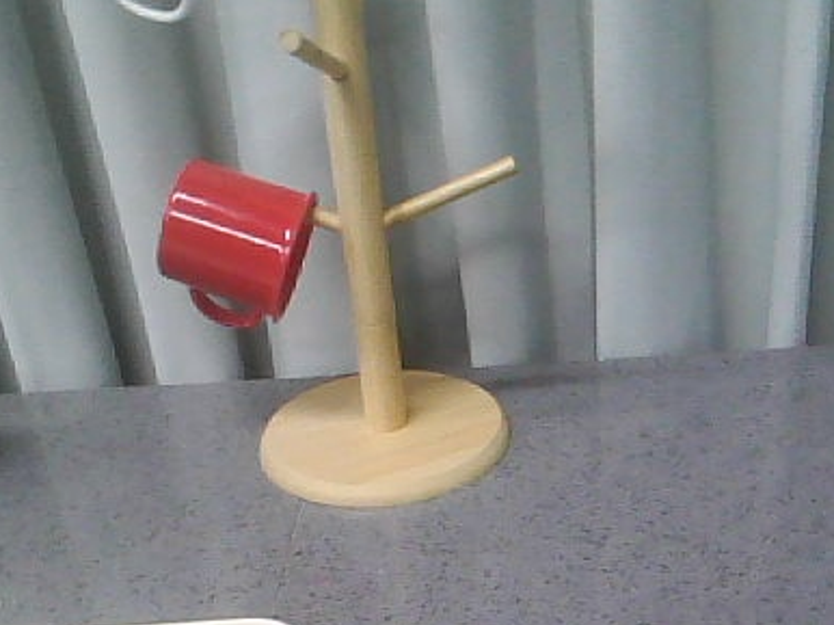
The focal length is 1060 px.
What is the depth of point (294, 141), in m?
0.657
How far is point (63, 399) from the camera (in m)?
0.716
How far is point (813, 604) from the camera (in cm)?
50.1
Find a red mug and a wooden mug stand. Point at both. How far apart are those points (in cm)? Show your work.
Red mug: at (236, 232), depth ≈ 54.5 cm
Wooden mug stand: at (385, 437), depth ≈ 62.9 cm
Offset across the image ≈ 12.2 cm
Depth offset = 62.9 - 54.5 = 8.4 cm
Distance = sqrt(offset across the image^2 + depth offset^2) = sqrt(12.2^2 + 8.4^2) = 14.8 cm
